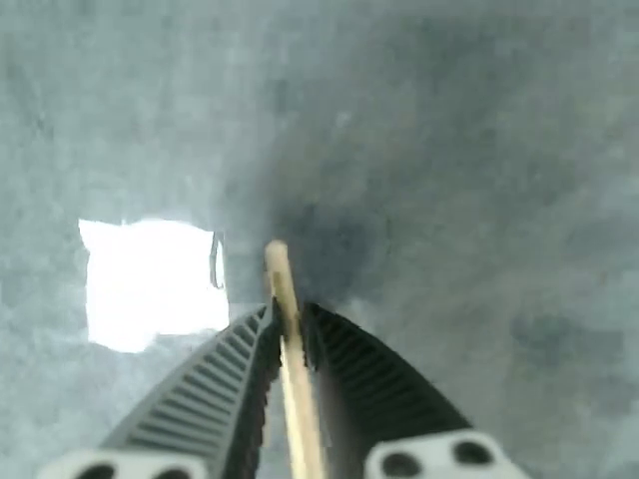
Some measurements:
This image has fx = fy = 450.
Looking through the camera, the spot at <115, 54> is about 10.9 centimeters away.
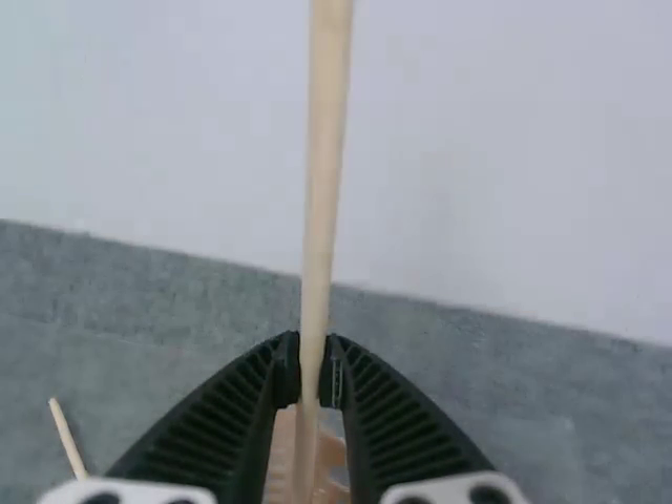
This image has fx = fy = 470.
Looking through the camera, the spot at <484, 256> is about 42.4 centimeters away.
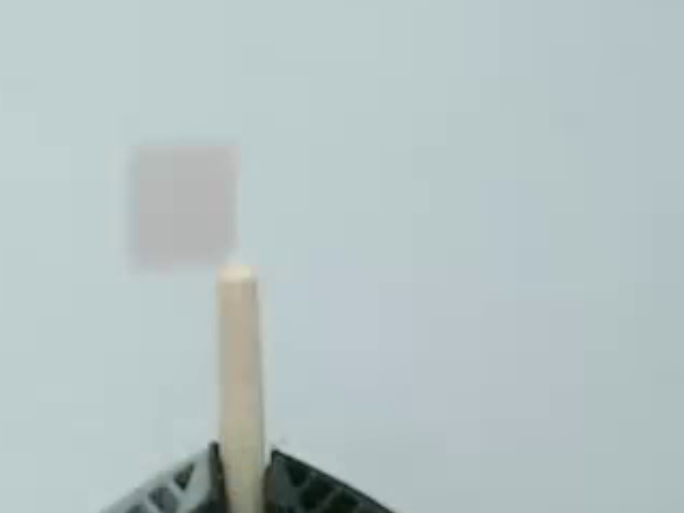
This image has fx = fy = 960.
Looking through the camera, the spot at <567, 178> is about 60.9 centimeters away.
